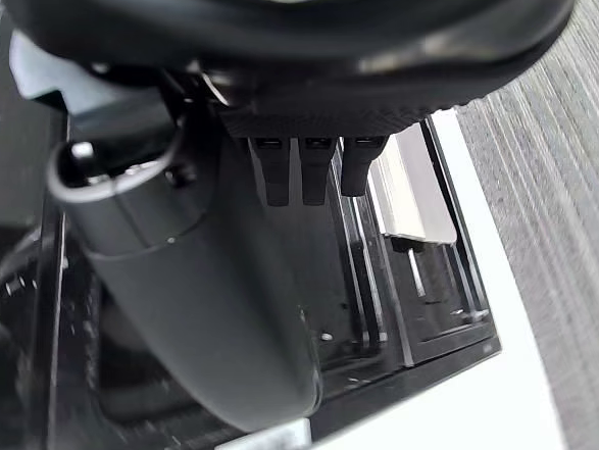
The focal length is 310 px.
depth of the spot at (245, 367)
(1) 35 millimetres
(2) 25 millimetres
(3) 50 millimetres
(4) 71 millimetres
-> (4)
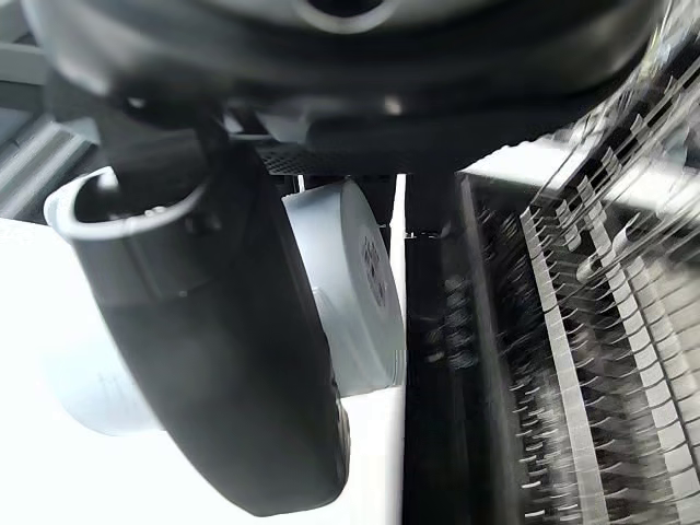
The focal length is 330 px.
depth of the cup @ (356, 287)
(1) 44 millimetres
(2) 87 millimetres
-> (2)
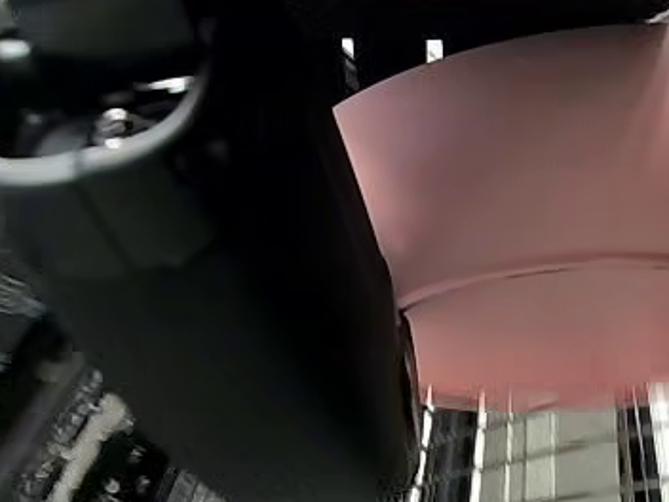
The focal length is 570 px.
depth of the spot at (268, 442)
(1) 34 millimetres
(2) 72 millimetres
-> (2)
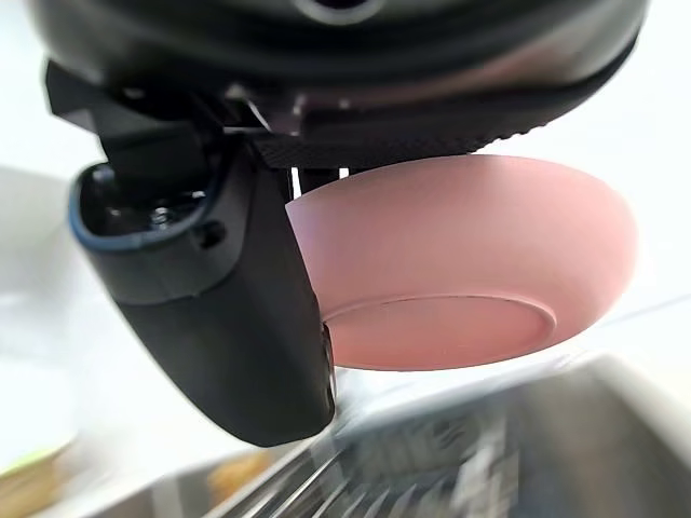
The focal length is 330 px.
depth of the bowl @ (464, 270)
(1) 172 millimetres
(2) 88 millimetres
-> (2)
